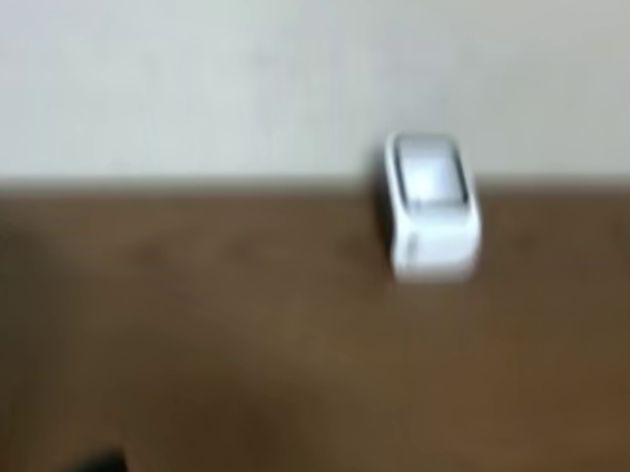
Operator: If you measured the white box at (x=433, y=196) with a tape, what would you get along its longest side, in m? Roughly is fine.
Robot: 0.15 m
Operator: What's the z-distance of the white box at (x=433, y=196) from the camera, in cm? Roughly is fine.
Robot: 61 cm
